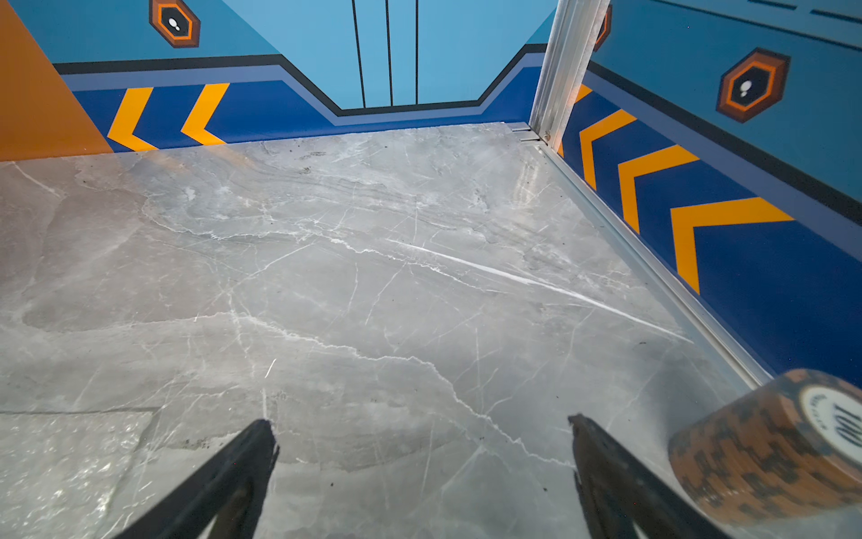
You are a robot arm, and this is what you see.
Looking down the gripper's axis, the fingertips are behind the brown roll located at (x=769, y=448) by 1.2 cm.
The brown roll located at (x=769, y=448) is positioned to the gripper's right.
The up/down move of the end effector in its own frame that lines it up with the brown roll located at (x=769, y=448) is 2.1 cm down.
